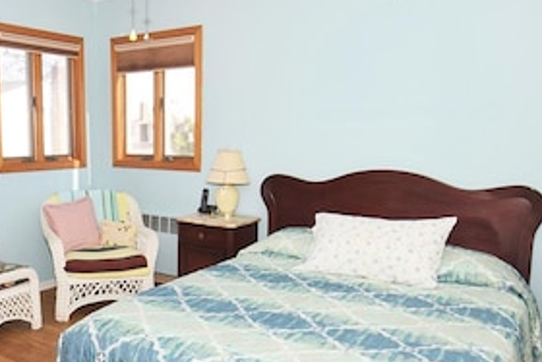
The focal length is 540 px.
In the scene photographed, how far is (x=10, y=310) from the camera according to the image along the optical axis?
11.3 feet

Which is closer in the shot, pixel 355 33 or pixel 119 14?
pixel 355 33

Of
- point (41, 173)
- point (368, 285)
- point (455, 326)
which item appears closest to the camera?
point (455, 326)

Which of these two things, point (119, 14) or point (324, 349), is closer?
point (324, 349)

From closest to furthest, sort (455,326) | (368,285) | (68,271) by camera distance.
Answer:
(455,326) → (368,285) → (68,271)

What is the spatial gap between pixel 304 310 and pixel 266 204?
167 centimetres

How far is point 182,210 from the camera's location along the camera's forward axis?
458 centimetres

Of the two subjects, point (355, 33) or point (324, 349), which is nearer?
point (324, 349)

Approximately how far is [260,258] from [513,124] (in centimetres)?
164

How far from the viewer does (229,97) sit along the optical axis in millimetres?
4290

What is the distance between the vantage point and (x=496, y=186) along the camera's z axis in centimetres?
353

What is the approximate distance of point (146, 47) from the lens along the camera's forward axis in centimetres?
460

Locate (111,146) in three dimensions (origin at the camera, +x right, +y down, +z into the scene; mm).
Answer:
(-1484, -323, 4831)

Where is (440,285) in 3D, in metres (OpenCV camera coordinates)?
(0.84, 0.55, 3.04)

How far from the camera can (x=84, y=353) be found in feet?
7.00

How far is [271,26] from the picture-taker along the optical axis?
13.4 ft

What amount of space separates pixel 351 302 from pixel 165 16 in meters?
2.95

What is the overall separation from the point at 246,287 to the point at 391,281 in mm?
793

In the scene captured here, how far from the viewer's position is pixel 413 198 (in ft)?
12.0

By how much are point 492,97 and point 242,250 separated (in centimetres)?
173

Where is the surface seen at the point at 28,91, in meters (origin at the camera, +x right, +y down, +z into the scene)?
(-2.06, -0.76, 4.32)

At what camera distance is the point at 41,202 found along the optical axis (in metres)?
4.40

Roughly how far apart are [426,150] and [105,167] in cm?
275
